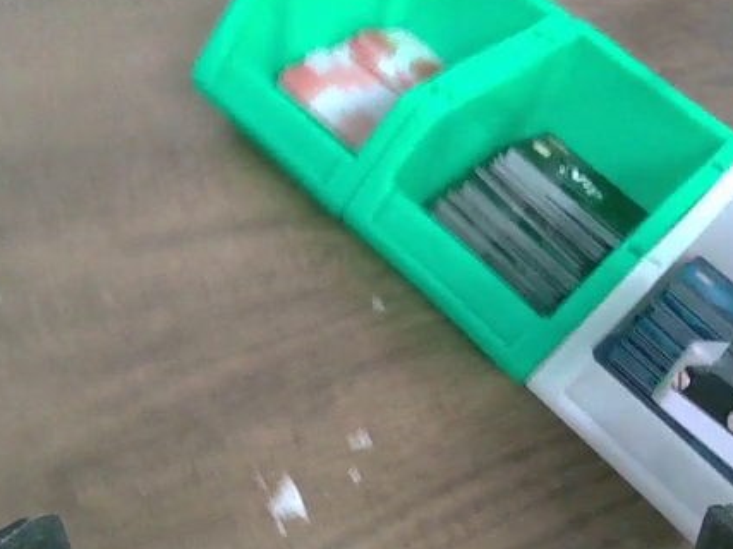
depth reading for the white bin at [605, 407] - 28.6 cm
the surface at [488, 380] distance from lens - 32.9 cm
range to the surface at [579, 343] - 28.9 cm
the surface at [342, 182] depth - 33.4 cm
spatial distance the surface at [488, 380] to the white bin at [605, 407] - 6.1 cm
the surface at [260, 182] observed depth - 37.0 cm
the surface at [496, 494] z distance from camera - 29.5 cm
